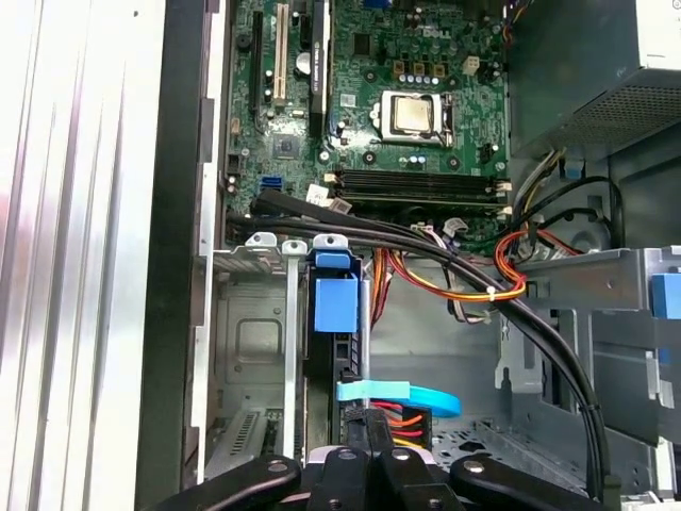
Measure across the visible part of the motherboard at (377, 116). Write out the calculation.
Physical size ≈ 24.4 cm
Edge pixels: (230, 108), (505, 123)
Size in pixels = √((505 − 230)² + (123 − 108)²) = 275 px
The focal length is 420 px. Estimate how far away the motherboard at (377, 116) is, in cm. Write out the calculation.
Depth = focal length × physical size / size in pixels = 420 × 24.4 / 275 = 37.3 cm
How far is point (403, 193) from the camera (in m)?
0.356
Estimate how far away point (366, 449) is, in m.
0.126
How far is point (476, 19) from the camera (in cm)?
38.5
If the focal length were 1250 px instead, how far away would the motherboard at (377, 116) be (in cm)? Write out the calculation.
Depth = focal length × physical size / size in pixels = 1250 × 24.4 / 275 = 110.9 cm
